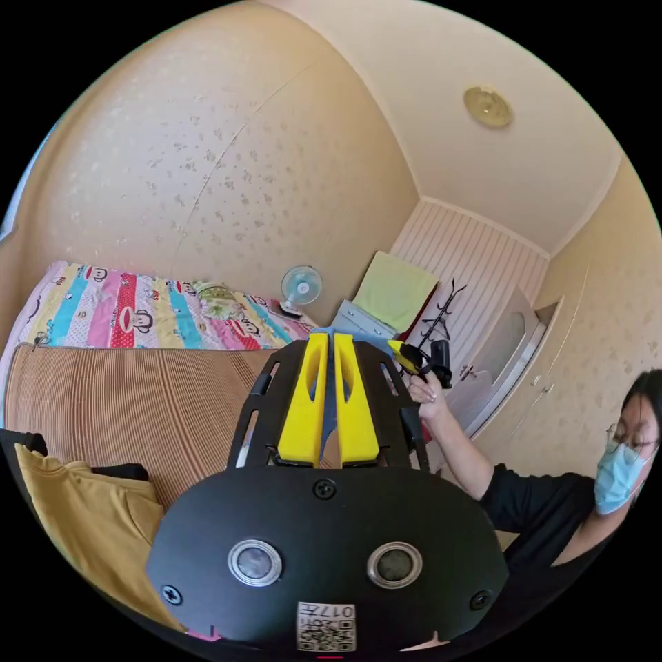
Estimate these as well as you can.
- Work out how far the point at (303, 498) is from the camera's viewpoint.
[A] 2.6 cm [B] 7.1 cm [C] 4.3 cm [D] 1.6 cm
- [C]
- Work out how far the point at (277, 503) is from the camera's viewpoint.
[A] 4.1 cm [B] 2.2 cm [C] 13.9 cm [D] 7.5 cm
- [A]
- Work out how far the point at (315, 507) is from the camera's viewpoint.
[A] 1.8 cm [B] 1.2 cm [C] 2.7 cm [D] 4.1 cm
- [D]
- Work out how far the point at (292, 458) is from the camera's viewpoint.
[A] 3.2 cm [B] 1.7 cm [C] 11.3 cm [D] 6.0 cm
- [D]
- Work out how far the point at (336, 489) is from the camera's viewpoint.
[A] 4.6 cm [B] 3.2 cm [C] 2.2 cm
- [A]
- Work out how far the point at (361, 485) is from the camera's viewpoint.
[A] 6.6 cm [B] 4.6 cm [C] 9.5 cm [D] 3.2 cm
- [B]
